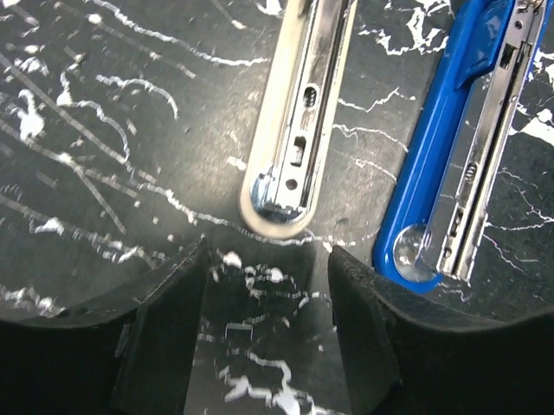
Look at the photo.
Prompt: Is pixel (428, 67) more distant from the camera than 90 millimeters?
Response: yes

Prompt: In this picture, how far from the camera is pixel (345, 105)?
Response: approx. 168 millimeters

Prompt: the camera and pixel (357, 67) less than 300 millimeters apart?
Response: yes

Prompt: If I'm looking through this camera, how far away is pixel (382, 186)?
Response: approx. 171 millimeters

Prompt: In the actual world, pixel (149, 146) is how far from pixel (186, 96)?
Response: approx. 29 millimeters

Prompt: Give the depth of pixel (186, 96) relative to the camera.
Response: approx. 159 millimeters

Prompt: I want to know how far pixel (149, 146) is from the camera.
Response: approx. 157 millimeters

